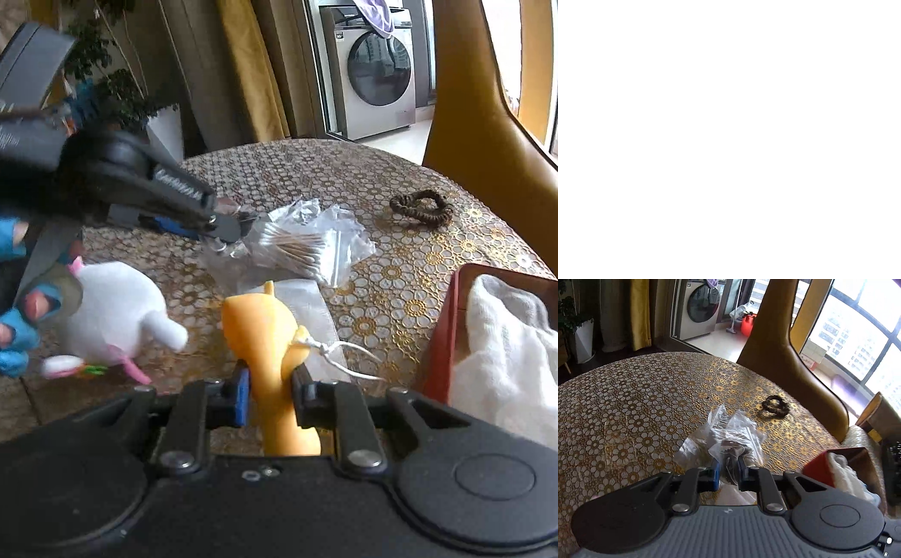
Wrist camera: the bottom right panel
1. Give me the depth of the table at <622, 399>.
27.9 cm
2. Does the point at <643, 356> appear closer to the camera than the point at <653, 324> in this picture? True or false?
true
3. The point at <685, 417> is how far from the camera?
28.9 cm
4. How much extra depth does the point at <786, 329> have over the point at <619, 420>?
29.9 cm
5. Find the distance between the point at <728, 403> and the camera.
33.6 cm
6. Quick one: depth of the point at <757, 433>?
29.1 cm
